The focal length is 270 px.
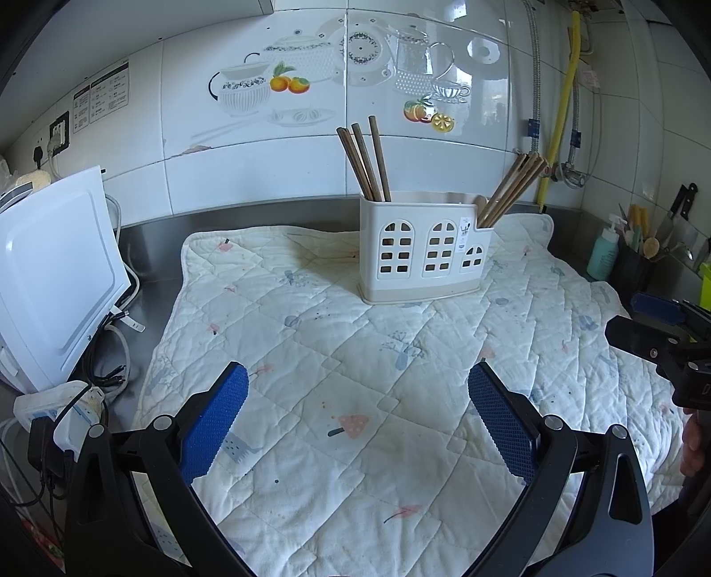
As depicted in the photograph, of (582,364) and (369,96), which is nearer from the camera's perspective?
(582,364)

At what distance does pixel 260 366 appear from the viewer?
27.4 cm

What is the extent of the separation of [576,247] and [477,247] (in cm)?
48.7

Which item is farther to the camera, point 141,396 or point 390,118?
point 390,118

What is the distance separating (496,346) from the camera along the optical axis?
302mm

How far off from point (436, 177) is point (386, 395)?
0.404 meters

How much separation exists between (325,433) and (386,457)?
0.184 ft

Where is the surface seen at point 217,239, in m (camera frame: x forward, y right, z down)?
(0.422, -0.242, -0.083)

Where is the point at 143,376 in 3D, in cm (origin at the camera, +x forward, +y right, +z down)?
(24.4, -26.2, 10.9)

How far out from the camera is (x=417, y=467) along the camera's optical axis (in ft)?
0.599

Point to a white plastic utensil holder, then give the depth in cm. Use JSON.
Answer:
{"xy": [425, 251], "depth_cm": 34.8}

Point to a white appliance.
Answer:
(49, 271)

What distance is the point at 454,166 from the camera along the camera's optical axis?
46.9 centimetres

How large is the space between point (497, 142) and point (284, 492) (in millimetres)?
637

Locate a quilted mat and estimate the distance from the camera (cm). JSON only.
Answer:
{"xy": [356, 377], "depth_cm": 26.7}

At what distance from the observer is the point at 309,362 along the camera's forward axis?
282 millimetres

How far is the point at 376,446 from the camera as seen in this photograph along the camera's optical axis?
0.660ft

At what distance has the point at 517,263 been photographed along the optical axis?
49.9 cm

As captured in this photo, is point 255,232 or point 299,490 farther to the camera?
point 255,232

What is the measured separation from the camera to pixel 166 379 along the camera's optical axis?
24.1 centimetres
